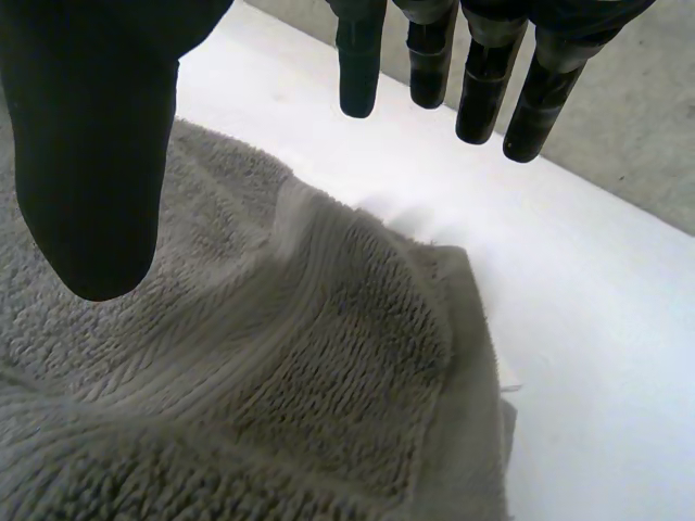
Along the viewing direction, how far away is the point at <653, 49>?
16.5 inches
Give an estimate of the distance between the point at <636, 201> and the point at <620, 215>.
2.3 inches
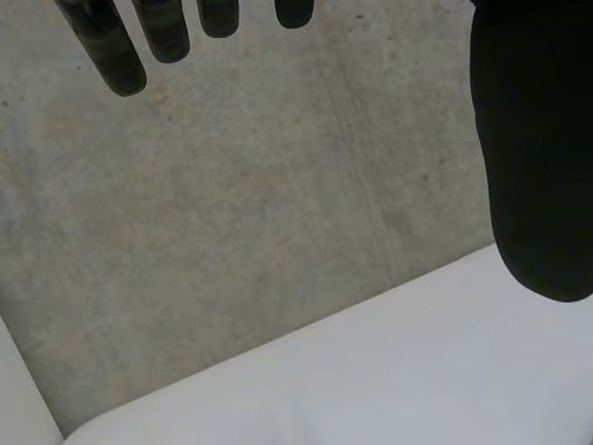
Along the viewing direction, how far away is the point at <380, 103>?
28.5 inches
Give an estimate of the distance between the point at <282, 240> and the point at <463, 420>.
15.1 inches
